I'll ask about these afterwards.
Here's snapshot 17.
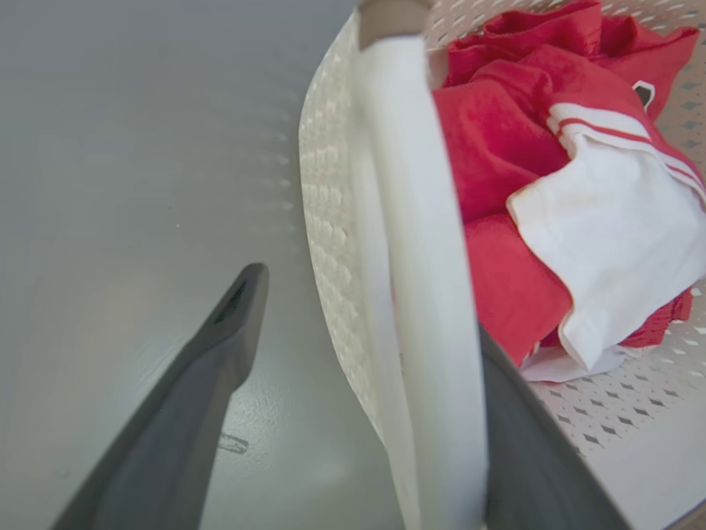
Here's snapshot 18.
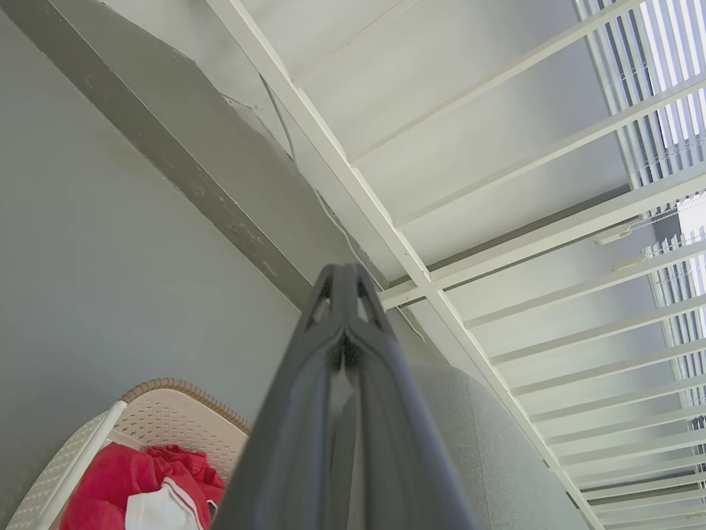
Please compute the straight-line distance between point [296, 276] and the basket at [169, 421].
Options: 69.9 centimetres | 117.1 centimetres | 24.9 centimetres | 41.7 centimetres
41.7 centimetres

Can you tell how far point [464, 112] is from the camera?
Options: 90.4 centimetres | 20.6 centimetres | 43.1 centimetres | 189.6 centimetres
90.4 centimetres

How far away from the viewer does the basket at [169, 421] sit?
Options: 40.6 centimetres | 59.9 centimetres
40.6 centimetres

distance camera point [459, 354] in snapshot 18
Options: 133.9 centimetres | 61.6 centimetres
133.9 centimetres

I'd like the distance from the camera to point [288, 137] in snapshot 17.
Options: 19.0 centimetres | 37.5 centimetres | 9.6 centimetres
19.0 centimetres

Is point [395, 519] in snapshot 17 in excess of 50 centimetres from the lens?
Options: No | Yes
No

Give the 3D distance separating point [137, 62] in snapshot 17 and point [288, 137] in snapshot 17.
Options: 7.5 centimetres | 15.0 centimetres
7.5 centimetres

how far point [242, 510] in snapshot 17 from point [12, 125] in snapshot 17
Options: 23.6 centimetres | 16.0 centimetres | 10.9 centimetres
23.6 centimetres

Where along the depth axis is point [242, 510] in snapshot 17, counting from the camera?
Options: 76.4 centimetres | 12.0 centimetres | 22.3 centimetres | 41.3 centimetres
22.3 centimetres

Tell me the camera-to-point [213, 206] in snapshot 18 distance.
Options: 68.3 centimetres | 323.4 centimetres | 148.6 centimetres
68.3 centimetres

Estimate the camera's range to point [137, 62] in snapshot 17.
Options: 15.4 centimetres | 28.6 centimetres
15.4 centimetres

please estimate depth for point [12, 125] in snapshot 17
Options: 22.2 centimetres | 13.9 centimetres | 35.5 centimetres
13.9 centimetres

